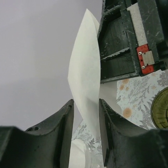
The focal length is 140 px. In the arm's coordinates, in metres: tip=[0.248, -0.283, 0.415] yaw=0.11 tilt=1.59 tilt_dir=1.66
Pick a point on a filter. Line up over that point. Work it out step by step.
Filter: at (85, 67)
Going straight down, the gripper lands at: (91, 105)
Gap right in the image ≈ 0.015 m (as if seen from straight overhead; perspective puts the point's pixel left of the landing spot)
Gap up in the image ≈ 0.036 m
Image right, in the arm's axes = (cos(yaw), sin(yaw)) = (cos(0.11), sin(0.11)) = (0.994, 0.110)
Image up, in the arm's axes = (-sin(yaw), cos(yaw)) = (-0.110, 0.994)
Move = gap right × image right + gap up × image up = 0.015 × (0.994, 0.110) + 0.036 × (-0.110, 0.994) = (0.011, 0.037) m
Target = tip + move = (0.248, -0.283) + (0.011, 0.037) = (0.259, -0.246) m
Length of the move = √(0.011² + 0.037²) = 0.039 m
Lined up to begin with (within 0.02 m)? 0.039 ≥ 0.02, so no
